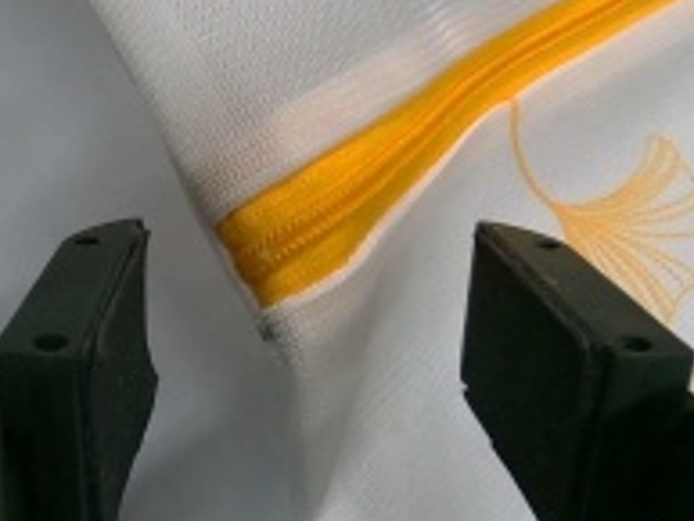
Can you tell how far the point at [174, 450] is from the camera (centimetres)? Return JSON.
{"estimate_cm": 13.1}
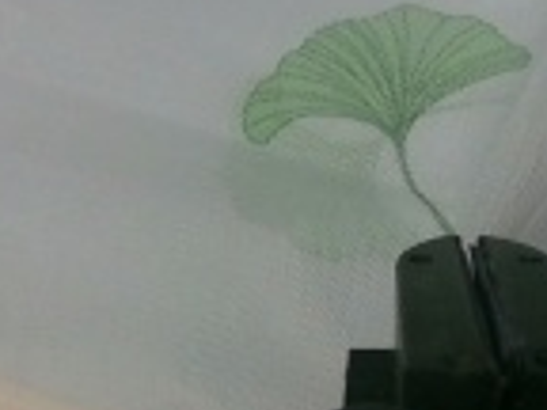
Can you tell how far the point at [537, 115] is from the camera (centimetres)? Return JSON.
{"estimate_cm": 15.7}
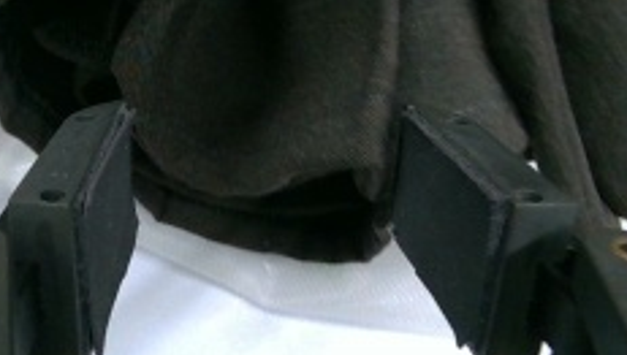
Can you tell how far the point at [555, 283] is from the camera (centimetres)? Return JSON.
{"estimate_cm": 6.8}
